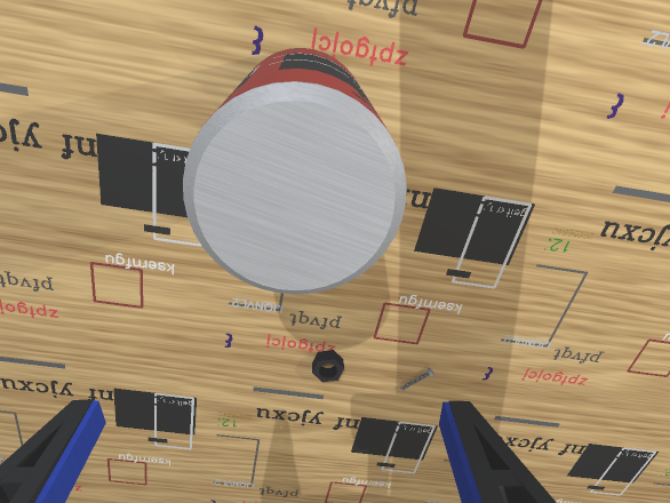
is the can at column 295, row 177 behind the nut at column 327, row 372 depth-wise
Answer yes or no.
No.
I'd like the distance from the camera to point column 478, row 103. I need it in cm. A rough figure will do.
24
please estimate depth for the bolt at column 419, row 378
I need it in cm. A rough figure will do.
32
